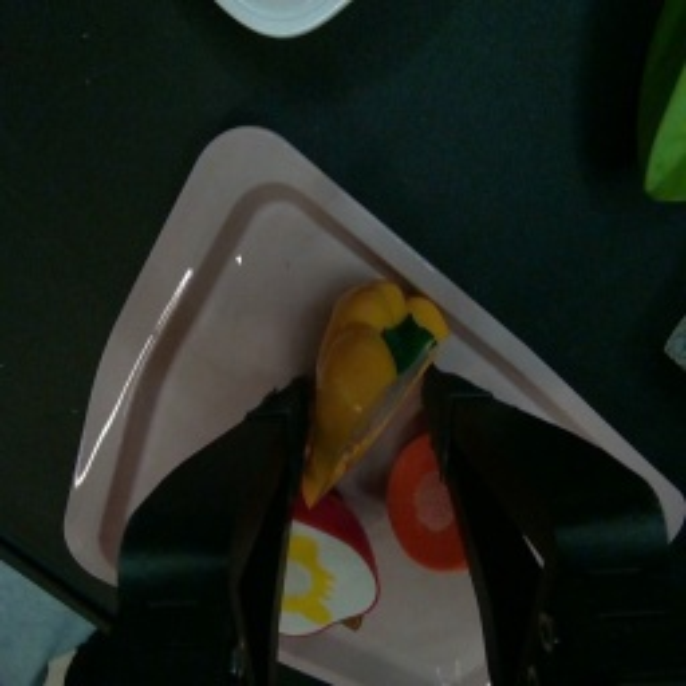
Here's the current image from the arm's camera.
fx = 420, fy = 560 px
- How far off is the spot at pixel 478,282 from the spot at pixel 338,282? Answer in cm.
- 5.5 cm
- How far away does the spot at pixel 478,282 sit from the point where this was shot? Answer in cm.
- 16.5 cm
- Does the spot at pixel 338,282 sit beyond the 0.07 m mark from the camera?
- yes
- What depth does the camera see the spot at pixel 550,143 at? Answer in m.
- 0.149 m
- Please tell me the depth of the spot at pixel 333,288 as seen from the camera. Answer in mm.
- 162 mm
